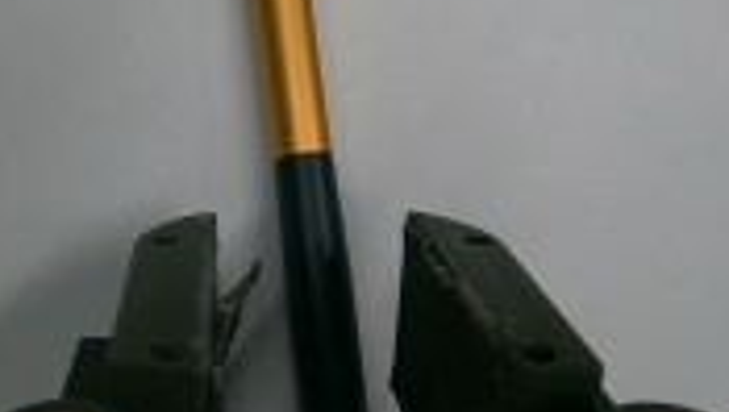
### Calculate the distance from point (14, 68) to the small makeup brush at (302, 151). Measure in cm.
Roughly 3.9 cm.

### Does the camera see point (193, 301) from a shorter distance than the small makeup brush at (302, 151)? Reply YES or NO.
YES

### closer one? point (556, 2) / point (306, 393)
The nearer one is point (306, 393).

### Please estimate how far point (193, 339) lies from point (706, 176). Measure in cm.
Just about 8.9 cm.

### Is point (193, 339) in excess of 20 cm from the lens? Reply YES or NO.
NO

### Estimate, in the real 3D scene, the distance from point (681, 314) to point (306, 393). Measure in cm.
Looks like 5.4 cm.

